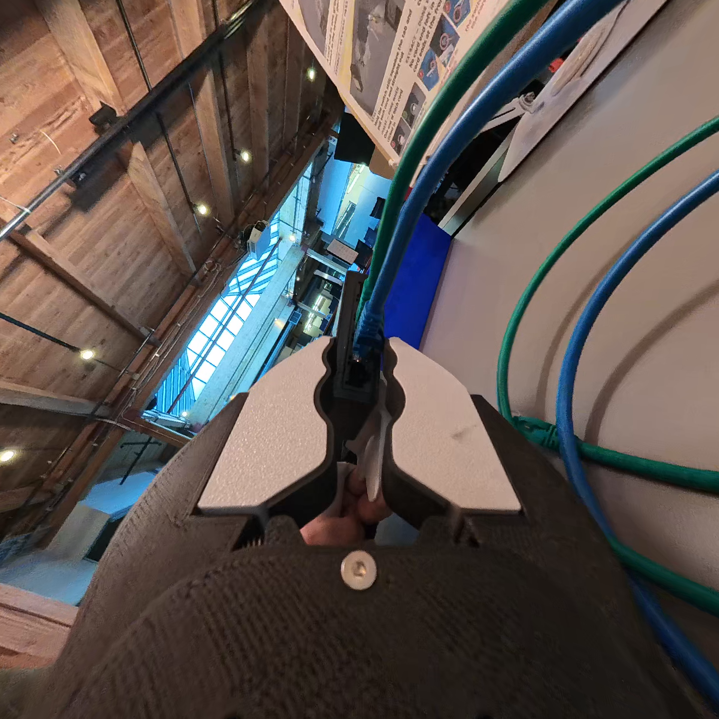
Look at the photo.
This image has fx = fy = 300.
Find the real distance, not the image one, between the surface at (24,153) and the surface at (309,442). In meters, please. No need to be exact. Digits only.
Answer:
3.71
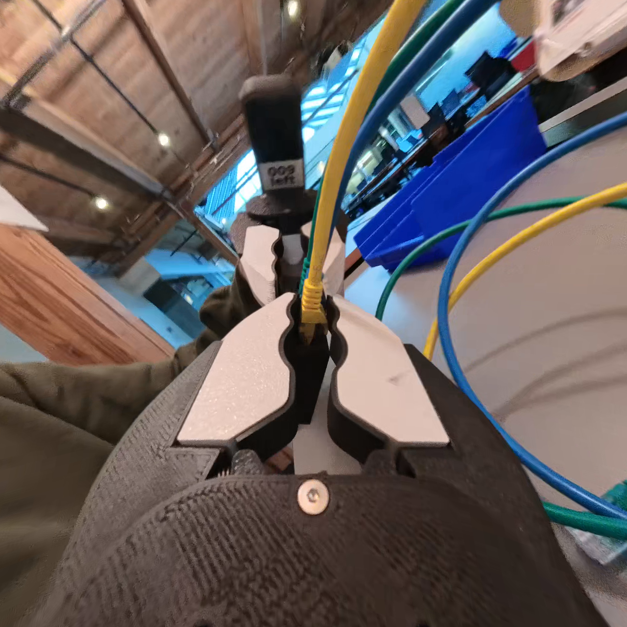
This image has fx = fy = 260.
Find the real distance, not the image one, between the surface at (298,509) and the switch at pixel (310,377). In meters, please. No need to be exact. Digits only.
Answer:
0.08
